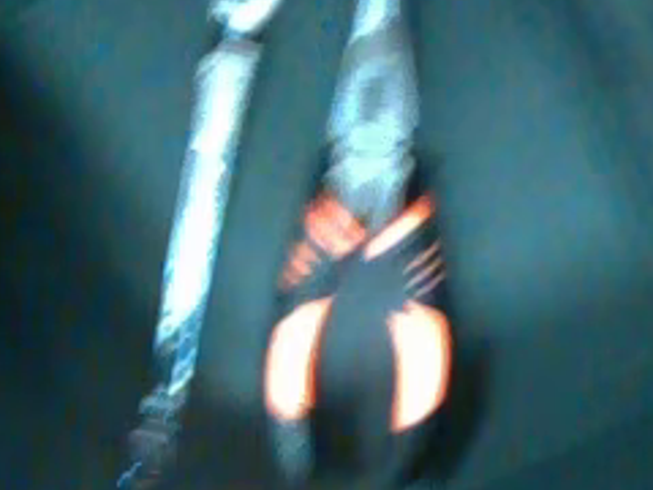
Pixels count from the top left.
**Question:** Camera distance of pixel <330, 6>?
**Answer:** Estimated at 9.4 inches.

**Question:** which is nearer, pixel <235, 77> or pixel <229, 412>
**Answer:** That's pixel <235, 77>.

**Question:** So how far away from us is pixel <224, 475> in this picture?
**Answer:** That's 11.5 inches.

**Question:** How far back from the lens is pixel <167, 336>?
**Answer:** Depth: 10.6 inches.

**Question:** Give me the direct distance from pixel <229, 412> to pixel <235, 77>.
**Answer:** Around 4.3 inches.

